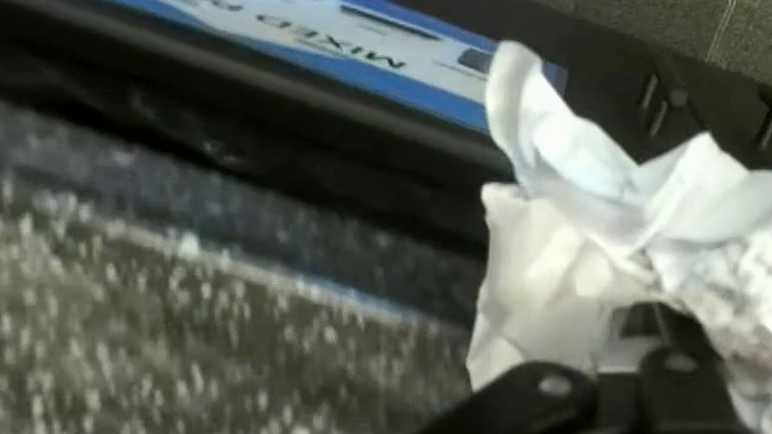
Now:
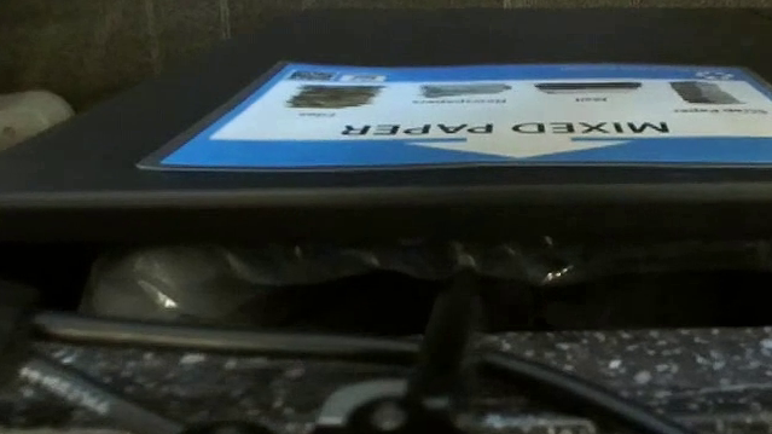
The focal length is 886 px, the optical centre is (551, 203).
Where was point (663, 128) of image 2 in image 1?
[397, 65]
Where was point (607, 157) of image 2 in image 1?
[309, 62]
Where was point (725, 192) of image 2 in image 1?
[383, 121]
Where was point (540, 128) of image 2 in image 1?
[283, 25]
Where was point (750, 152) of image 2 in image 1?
[448, 106]
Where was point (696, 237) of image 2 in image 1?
[350, 156]
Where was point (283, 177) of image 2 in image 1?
out of view
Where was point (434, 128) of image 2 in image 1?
out of view
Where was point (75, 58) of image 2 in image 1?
out of view
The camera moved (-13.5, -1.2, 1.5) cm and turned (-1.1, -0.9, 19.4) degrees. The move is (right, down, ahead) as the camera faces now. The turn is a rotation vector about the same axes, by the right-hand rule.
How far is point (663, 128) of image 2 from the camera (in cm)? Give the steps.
In image 1: (397, 65)
Lens distortion: small
With the camera's turn undone = (397, 65) rotated by (1.1, 0.9, -19.4) degrees = (371, 105)
Shift in x = 371 - 663 = -292 px
Pixels from centre = 371 - 551 = -180 px
Depth = (focal length * move right - pixels from centre * move ahead) / shift = (886 * (-13.5) - (-180) * 1.5) / (-292) = (-11961 - (-270)) / (-292) = -11691 / (-292) = 40.0 cm
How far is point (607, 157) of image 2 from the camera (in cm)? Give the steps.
In image 1: (309, 62)
Lens distortion: small
With the camera's turn undone = (309, 62) rotated by (1.1, 0.9, -19.4) degrees = (287, 132)
Shift in x = 287 - 607 = -320 px
Pixels from centre = 287 - 551 = -264 px
Depth = (focal length * move right - pixels from centre * move ahead) / shift = (886 * (-13.5) - (-264) * 1.5) / (-320) = (-11961 - (-396)) / (-320) = -11565 / (-320) = 36.1 cm
